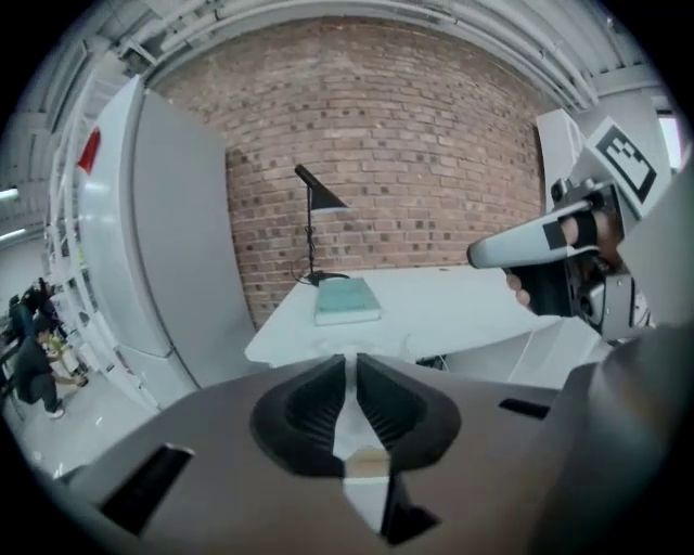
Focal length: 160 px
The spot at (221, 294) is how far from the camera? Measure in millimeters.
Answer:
The depth is 623 mm.
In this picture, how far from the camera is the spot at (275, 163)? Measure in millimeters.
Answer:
That's 678 mm.
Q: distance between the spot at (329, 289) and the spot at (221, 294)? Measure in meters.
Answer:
Approximately 0.510 m.
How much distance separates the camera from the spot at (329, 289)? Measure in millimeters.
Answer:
Around 521 mm.
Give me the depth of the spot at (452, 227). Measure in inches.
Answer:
It's about 31.7 in away.
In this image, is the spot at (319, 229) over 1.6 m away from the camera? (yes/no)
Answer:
No
